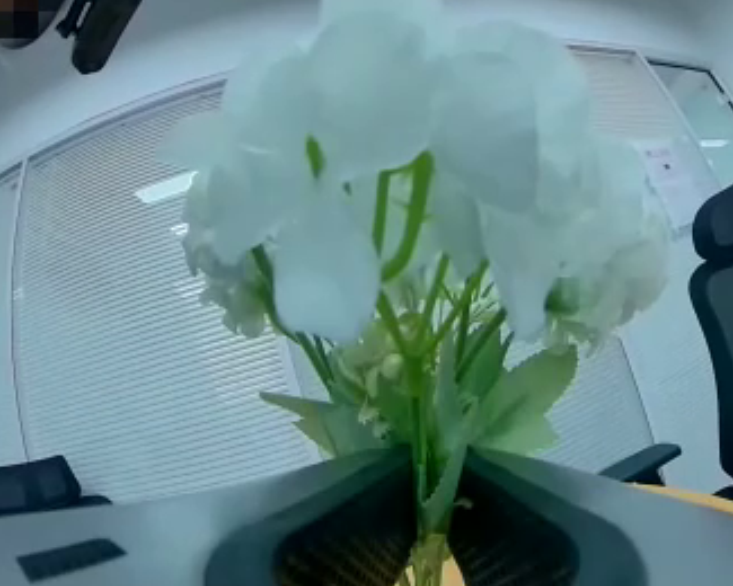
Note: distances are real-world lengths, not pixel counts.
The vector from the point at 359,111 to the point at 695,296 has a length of 996 millimetres.
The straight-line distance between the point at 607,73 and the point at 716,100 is 1183 millimetres.
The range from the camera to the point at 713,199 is 538 millimetres.
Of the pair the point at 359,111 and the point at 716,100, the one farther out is the point at 716,100.
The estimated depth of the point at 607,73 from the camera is 1357 millimetres.
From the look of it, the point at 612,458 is 944 millimetres from the camera.
